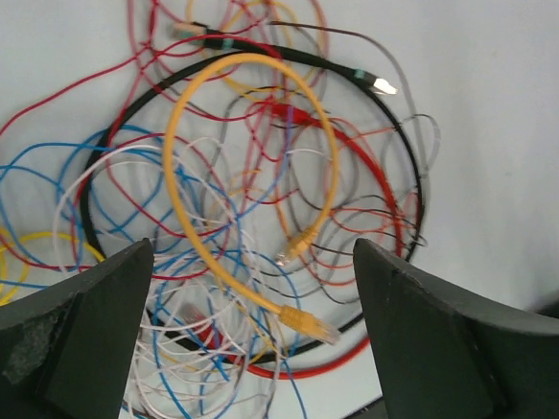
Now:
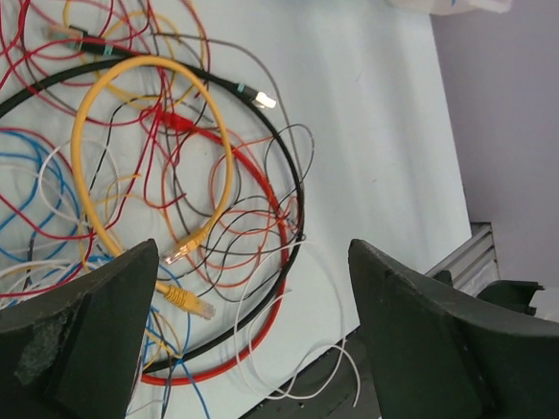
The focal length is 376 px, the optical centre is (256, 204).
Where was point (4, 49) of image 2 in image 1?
[134, 51]
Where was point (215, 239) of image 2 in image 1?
[327, 237]
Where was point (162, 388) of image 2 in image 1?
[268, 381]
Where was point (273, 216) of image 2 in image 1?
[390, 216]
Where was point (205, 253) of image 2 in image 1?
[316, 251]
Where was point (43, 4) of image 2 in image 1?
[169, 1]
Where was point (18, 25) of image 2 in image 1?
[150, 25]
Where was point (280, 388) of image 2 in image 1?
hidden
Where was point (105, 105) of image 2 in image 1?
[222, 100]
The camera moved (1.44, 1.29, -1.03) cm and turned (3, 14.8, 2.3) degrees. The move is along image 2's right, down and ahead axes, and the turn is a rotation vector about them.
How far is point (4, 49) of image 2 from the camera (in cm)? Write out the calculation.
In image 1: (134, 51)
Lens distortion: small
Corrected for the turn = (134, 51) rotated by (-3, -14.8, -2.3) degrees = (11, 63)
Parallax in y = 63 − 49 = 14 px
Pixels from centre = 63 − 204 = -141 px
Depth = (focal length × move down − pixels from centre × move ahead) / parallax = (376 × 1.29 − (-141) × (-1.03)) / 14 = (485.04 − 145.23) / 14 = 339.81 / 14 = 24.3 cm
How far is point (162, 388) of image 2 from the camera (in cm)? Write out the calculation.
In image 1: (268, 381)
Lens distortion: small
Corrected for the turn = (268, 381) rotated by (-3, -14.8, -2.3) degrees = (176, 412)
Parallax in y = 412 − 388 = 24 px
Pixels from centre = 412 − 204 = 208 px
Depth = (focal length × move down − pixels from centre × move ahead) / parallax = (376 × 1.29 − 208 × (-1.03)) / 24 = (485.04 − (-214.24)) / 24 = 699.28 / 24 = 29.1 cm
